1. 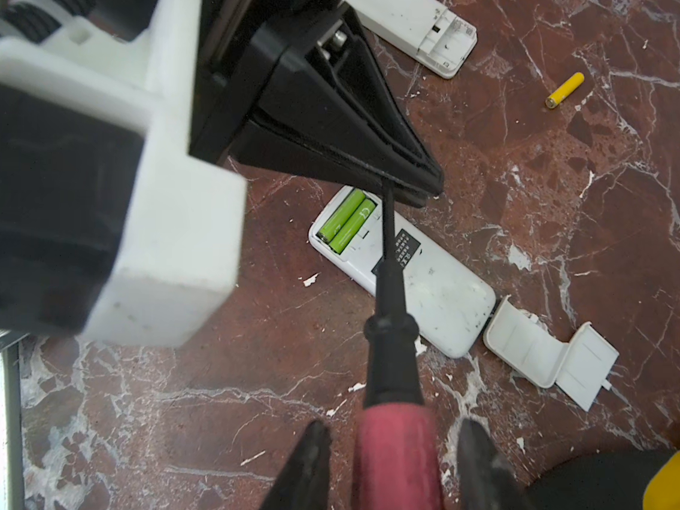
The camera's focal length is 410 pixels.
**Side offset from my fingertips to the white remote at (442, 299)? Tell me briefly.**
Close to 3.9 centimeters to the right.

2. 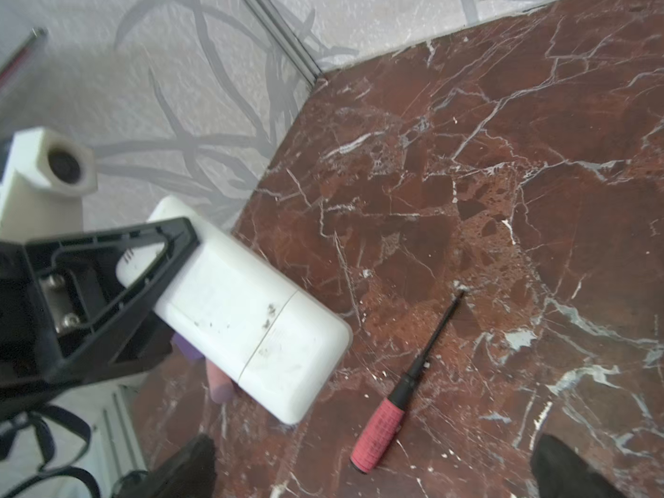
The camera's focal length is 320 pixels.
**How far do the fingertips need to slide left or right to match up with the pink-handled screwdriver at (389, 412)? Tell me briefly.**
My estimate is 1.8 centimeters to the right.

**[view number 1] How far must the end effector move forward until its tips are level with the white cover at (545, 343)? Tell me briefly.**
Roughly 15.7 centimeters ahead of the tips.

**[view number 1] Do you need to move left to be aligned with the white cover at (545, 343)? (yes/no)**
no

